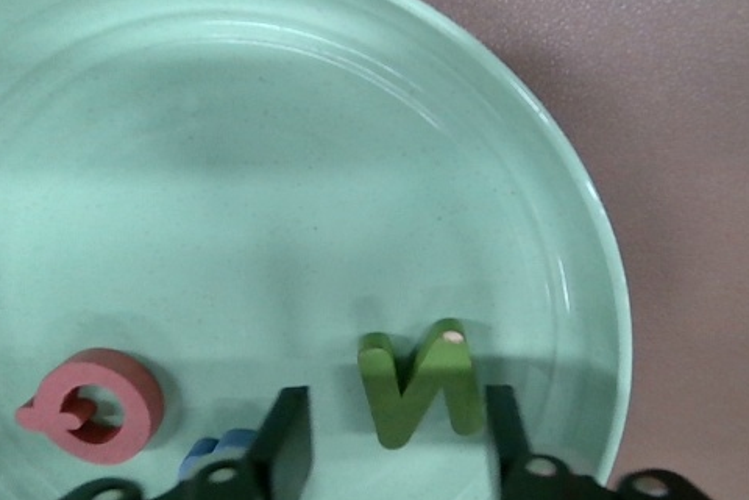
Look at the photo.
Prompt: In this picture, how far from the camera is the mint green plate near (225, 158) (m)? Number only.
Response: 0.154

Prompt: In which direction and by how much should the end effector translate sideways to align with the mint green plate near (225, 158) (m)?
Response: left 0.043

